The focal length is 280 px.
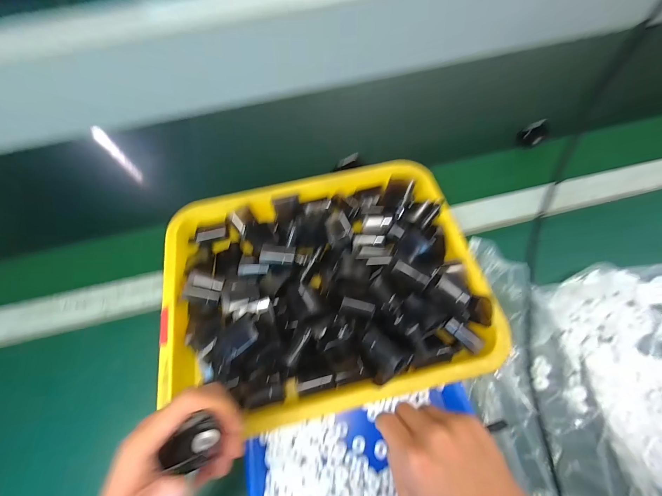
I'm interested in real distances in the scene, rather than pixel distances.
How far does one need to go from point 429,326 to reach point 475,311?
0.182 feet

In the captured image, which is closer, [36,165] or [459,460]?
[459,460]

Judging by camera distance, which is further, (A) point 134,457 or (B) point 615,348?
(B) point 615,348

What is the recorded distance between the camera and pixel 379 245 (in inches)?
14.82

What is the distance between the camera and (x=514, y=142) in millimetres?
533

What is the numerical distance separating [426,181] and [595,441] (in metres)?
0.35

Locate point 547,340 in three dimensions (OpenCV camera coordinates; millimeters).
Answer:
(273, 117, 355)

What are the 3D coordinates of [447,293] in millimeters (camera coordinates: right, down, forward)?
(124, 49, 300)

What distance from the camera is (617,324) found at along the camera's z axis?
0.36 m

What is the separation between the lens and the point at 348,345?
309 mm

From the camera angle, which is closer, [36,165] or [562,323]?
[562,323]

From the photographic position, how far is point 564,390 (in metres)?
0.33

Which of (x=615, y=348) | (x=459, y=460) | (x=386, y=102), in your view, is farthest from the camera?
(x=386, y=102)

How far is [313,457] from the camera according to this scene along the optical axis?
0.31 m

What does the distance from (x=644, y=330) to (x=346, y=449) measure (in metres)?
0.40

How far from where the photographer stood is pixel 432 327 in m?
0.31

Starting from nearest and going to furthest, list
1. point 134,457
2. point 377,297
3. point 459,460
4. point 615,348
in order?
point 134,457, point 459,460, point 377,297, point 615,348

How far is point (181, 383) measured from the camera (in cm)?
30.8

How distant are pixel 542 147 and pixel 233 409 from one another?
631 millimetres

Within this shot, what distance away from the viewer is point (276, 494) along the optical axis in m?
0.29

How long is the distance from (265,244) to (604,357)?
1.435 ft

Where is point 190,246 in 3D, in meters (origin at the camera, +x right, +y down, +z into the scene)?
(-0.199, -0.002, 0.400)

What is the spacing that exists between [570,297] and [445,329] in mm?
204
